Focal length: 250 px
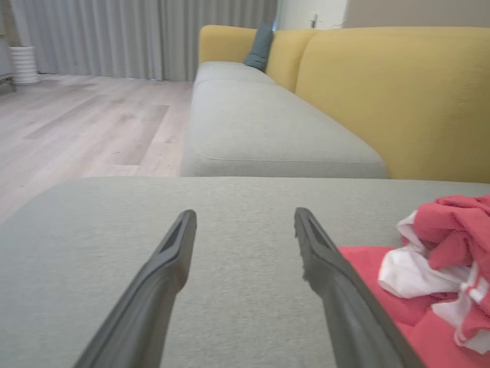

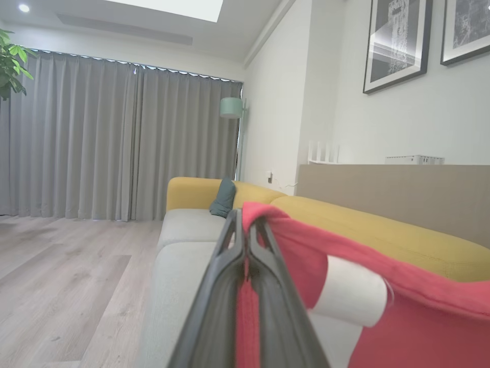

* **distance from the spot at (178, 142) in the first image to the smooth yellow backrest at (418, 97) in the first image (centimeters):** 125
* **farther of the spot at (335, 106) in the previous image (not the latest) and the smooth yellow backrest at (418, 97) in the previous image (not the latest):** spot at (335, 106) in the previous image (not the latest)
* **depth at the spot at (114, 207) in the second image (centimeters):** 339
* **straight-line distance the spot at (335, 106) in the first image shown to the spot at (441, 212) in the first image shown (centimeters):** 95
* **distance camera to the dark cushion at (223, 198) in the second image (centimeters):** 242
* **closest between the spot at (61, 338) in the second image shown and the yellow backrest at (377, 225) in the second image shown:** yellow backrest at (377, 225) in the second image shown
